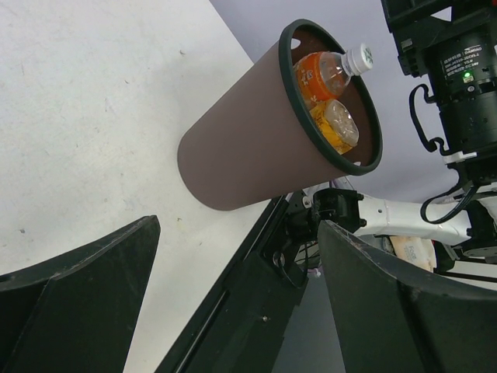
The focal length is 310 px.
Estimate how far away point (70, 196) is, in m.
0.362
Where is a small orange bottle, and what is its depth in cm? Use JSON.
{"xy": [324, 73], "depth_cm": 33.1}
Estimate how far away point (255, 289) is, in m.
0.506
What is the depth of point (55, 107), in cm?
38.0
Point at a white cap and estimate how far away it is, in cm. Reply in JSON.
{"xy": [359, 57], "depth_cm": 31.6}
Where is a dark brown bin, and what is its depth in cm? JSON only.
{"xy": [256, 148], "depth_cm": 36.3}
